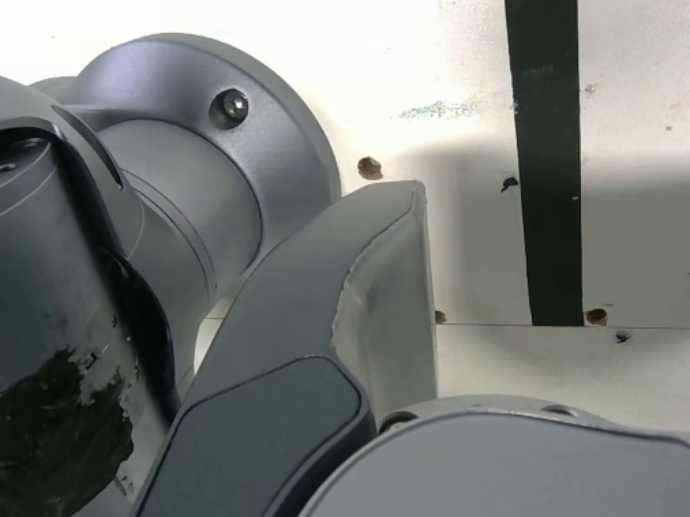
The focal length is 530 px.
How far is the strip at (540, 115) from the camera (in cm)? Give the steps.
True size ≈ 2.0 cm
Endpoints: (515, 117), (580, 114)
Apparent size = √((580 - 515)² + (117 - 114)²) = 65 px
Distance = focal length · true size / apparent size = 530 · 2.0 / 65 = 16.3 cm
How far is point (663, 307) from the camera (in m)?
0.20
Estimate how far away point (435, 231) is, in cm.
19.9
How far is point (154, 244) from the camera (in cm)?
13.4
